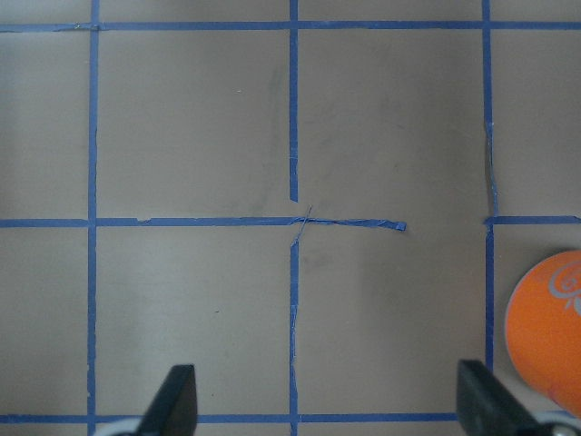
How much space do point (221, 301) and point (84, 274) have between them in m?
0.168

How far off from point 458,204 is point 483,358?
0.187m

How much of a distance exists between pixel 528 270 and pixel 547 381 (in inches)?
5.41

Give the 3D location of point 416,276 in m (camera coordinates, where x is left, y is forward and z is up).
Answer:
(-0.150, 0.507, -0.069)

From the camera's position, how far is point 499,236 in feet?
1.666

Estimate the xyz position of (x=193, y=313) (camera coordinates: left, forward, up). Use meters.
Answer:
(0.117, 0.506, -0.113)

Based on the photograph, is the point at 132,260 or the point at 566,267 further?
the point at 132,260

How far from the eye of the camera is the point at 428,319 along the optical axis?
1.661 ft

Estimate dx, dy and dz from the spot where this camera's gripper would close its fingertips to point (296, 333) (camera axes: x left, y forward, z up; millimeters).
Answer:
(7, 346, -79)

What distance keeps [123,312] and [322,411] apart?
10.51 inches

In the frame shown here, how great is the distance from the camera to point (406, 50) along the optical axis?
510mm

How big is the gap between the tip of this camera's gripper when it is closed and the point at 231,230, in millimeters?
360

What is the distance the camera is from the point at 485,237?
1.666ft

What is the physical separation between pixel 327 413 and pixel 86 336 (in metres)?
0.303

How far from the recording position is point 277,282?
0.507 m

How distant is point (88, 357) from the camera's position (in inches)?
19.88

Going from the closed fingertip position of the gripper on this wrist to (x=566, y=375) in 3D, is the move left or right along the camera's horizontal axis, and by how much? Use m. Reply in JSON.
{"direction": "right", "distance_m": 0.240}

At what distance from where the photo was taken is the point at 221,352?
1.658ft

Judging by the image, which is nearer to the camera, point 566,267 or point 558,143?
point 566,267

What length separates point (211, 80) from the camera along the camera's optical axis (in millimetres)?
509

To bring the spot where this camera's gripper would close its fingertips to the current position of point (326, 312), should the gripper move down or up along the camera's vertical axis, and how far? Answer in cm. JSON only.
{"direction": "down", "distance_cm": 5.4}

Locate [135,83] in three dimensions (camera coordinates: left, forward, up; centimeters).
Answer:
(18.8, 50.9, 16.5)

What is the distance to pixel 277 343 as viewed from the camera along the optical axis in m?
0.506

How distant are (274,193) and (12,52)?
36.2cm

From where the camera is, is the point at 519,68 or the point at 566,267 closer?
the point at 566,267
